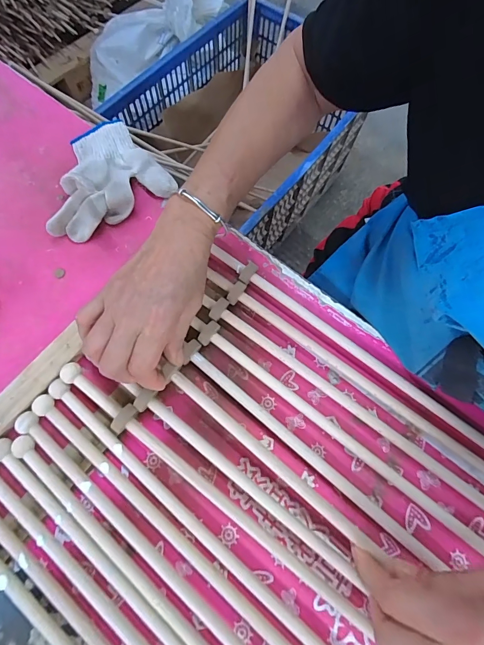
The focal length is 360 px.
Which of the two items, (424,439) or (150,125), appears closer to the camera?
(424,439)

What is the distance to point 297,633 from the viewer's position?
13.53 inches

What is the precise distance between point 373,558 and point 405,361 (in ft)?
0.539

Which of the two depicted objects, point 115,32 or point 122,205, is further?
point 115,32

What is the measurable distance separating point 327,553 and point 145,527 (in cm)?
15.6

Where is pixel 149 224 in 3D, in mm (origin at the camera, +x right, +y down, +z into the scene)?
(-111, -123, 412)

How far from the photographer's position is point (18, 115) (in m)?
0.433

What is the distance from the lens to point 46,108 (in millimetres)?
438

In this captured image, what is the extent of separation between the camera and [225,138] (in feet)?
1.024

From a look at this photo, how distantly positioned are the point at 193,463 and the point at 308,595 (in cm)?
13.8

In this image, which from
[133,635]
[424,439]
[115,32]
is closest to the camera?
[133,635]

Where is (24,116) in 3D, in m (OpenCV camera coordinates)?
(-0.294, -0.281, 0.432)

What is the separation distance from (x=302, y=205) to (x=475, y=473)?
78.4 centimetres

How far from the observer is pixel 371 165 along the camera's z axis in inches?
44.41

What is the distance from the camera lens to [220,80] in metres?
0.927

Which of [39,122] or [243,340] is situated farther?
[39,122]

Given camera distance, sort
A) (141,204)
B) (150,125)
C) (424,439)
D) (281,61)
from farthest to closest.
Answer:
1. (150,125)
2. (141,204)
3. (424,439)
4. (281,61)

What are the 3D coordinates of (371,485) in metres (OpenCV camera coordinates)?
(0.116, 0.138, 0.369)

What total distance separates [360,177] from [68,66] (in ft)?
3.445

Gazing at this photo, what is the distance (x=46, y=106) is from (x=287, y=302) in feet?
1.377

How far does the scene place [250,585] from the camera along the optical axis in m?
0.349

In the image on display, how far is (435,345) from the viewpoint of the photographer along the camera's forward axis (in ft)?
1.125

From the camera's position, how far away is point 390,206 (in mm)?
416
